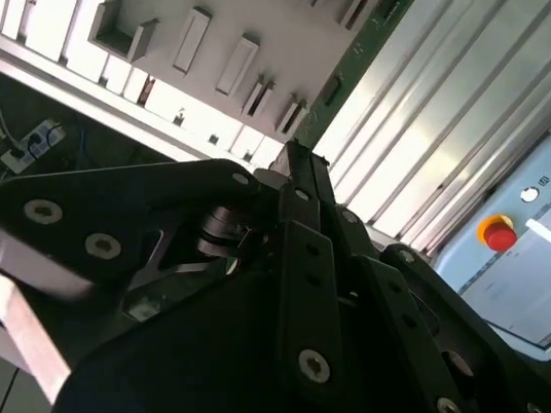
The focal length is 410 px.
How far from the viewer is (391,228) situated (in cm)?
47.0

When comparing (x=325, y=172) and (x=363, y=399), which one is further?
(x=325, y=172)

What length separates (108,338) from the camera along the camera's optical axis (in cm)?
7.2

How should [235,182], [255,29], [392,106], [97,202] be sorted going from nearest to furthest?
1. [97,202]
2. [235,182]
3. [255,29]
4. [392,106]

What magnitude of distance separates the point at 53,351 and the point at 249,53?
328mm

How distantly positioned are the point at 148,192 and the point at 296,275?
3.9 cm

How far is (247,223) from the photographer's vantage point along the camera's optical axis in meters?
0.116

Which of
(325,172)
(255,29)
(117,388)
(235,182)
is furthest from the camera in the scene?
(255,29)

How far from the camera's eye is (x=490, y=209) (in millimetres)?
416

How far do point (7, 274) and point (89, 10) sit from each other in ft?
1.181

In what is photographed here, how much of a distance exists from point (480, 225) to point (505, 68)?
158 millimetres

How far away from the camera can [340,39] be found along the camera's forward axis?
1.174 feet

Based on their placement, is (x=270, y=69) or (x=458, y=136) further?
(x=458, y=136)

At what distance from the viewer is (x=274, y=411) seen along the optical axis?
63 millimetres

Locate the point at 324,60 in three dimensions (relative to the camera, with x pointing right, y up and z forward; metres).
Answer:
(0.045, 0.134, 0.368)

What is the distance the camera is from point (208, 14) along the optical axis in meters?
0.344

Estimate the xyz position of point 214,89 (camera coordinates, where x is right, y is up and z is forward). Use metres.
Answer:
(-0.056, 0.107, 0.371)

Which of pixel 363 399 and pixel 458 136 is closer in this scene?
pixel 363 399

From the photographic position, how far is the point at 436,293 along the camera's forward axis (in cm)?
11.2

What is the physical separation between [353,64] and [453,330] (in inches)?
4.64

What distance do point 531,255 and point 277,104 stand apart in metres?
0.324

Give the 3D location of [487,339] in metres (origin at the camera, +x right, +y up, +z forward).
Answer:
(0.052, -0.033, 0.100)

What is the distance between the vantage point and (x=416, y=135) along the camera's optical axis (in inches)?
16.14
